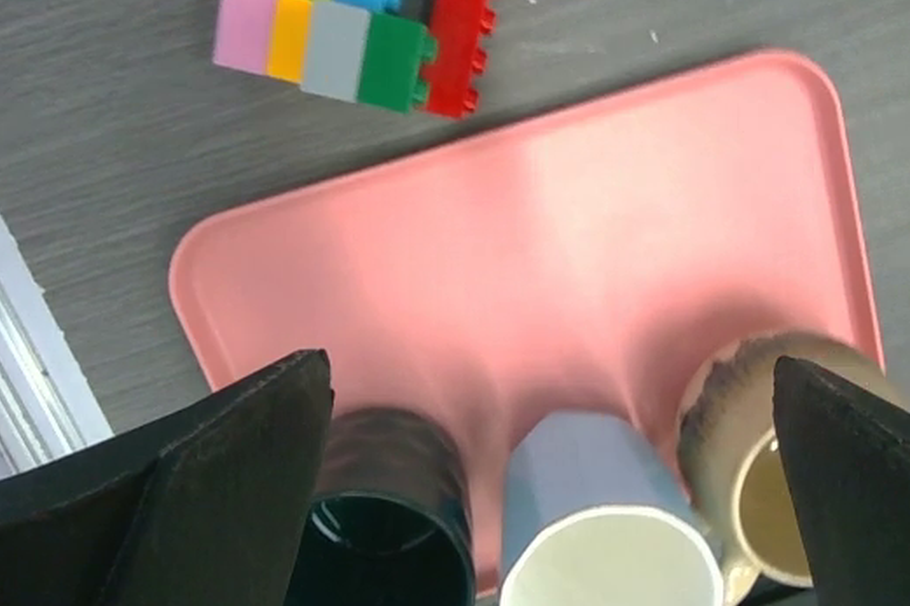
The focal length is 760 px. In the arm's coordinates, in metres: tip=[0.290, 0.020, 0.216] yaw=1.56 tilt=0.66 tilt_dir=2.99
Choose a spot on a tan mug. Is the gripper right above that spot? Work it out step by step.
Tan mug: pixel (729, 440)
Going straight down, the gripper lands at: (508, 217)
Gap right in the picture ~ 0.084 m
Gap up in the picture ~ -0.079 m
Picture right, in the arm's axes = (cos(yaw), sin(yaw)) = (cos(1.56), sin(1.56)) = (0.011, 1.000)
Picture up, in the arm's axes = (-sin(yaw), cos(yaw)) = (-1.000, 0.011)
Move = gap right * picture right + gap up * picture up = 0.084 * (0.011, 1.000) + (-0.079) * (-1.000, 0.011) = (0.080, 0.083) m
New position = tip + move = (0.290, 0.020) + (0.080, 0.083) = (0.370, 0.103) m
Length of the move = sqrt(0.080**2 + 0.083**2) = 0.115 m
Lined up (within 0.02 m)? 0.115 >= 0.02, so no
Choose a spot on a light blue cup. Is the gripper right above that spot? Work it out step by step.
Light blue cup: pixel (610, 575)
Going straight down, the gripper lands at: (508, 217)
Gap right in the picture ~ 0.031 m
Gap up in the picture ~ -0.114 m
Picture right, in the arm's axes = (cos(yaw), sin(yaw)) = (cos(1.56), sin(1.56)) = (0.011, 1.000)
Picture up, in the arm's axes = (-sin(yaw), cos(yaw)) = (-1.000, 0.011)
Move = gap right * picture right + gap up * picture up = 0.031 * (0.011, 1.000) + (-0.114) * (-1.000, 0.011) = (0.114, 0.030) m
New position = tip + move = (0.290, 0.020) + (0.114, 0.030) = (0.404, 0.050) m
Length of the move = sqrt(0.114**2 + 0.030**2) = 0.118 m
Lined up (within 0.02 m)? 0.118 >= 0.02, so no
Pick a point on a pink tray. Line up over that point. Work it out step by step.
Pink tray: pixel (517, 275)
Going straight down, the gripper lands at: (508, 217)
Gap right in the picture ~ 0.004 m
Gap up in the picture ~ -0.027 m
Picture right, in the arm's axes = (cos(yaw), sin(yaw)) = (cos(1.56), sin(1.56)) = (0.011, 1.000)
Picture up, in the arm's axes = (-sin(yaw), cos(yaw)) = (-1.000, 0.011)
Move = gap right * picture right + gap up * picture up = 0.004 * (0.011, 1.000) + (-0.027) * (-1.000, 0.011) = (0.027, 0.004) m
New position = tip + move = (0.290, 0.020) + (0.027, 0.004) = (0.317, 0.024) m
Length of the move = sqrt(0.027**2 + 0.004**2) = 0.027 m
Lined up to begin with (within 0.02 m)? 0.027 >= 0.02, so no
